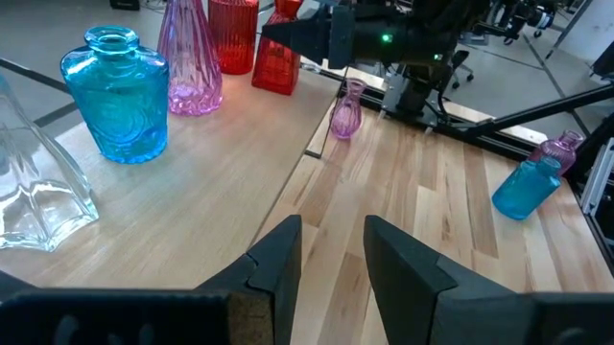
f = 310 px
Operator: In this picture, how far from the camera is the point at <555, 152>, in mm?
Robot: 528mm
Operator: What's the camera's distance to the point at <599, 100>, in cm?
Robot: 56.0cm
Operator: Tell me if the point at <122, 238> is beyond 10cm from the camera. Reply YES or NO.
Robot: YES
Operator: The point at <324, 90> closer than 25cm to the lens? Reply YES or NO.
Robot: NO
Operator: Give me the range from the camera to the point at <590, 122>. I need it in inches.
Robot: 115.3in
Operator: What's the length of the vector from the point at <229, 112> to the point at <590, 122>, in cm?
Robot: 381.4cm
